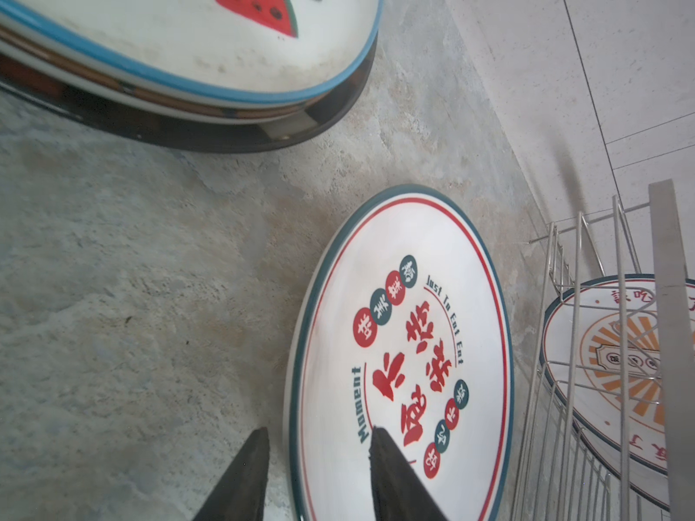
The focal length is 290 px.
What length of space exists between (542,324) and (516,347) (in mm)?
36

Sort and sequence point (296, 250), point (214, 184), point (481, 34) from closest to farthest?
point (214, 184), point (296, 250), point (481, 34)

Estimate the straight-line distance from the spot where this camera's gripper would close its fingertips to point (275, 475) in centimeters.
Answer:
4.7

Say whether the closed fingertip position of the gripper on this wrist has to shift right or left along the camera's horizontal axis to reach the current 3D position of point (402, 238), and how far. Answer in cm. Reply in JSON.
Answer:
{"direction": "right", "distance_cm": 4.1}

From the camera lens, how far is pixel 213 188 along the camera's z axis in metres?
0.118

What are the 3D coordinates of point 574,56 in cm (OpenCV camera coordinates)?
(22.8, -19.4, 33.5)

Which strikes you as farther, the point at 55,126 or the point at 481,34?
the point at 481,34

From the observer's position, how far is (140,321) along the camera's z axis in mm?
94

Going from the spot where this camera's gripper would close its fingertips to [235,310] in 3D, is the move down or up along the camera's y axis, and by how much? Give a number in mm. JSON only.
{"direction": "up", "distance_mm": 36}

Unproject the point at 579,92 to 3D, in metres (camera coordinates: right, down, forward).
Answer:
(0.249, -0.170, 0.355)

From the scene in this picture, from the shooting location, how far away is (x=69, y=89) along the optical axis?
69 mm

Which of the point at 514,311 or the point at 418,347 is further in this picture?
the point at 514,311

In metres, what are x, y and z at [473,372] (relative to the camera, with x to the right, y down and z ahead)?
(0.090, 0.077, 0.217)

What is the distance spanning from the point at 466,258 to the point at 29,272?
8.81 inches

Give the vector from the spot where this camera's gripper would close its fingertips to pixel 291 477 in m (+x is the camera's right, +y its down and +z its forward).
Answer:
(-0.010, 0.017, 0.009)

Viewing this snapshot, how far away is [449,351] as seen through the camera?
20.4cm

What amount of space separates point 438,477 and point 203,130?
0.210 meters

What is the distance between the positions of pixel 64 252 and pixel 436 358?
194 mm

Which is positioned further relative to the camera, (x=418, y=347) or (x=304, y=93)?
(x=418, y=347)

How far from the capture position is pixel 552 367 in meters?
0.292

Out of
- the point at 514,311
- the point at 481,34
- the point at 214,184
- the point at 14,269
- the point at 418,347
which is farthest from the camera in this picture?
the point at 481,34

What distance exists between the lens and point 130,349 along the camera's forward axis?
0.296ft

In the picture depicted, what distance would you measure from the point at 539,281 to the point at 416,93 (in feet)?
0.910

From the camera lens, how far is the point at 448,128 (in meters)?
0.270

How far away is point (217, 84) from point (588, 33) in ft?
1.272

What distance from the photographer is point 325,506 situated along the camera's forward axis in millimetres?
115

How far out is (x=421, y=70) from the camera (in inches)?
9.84
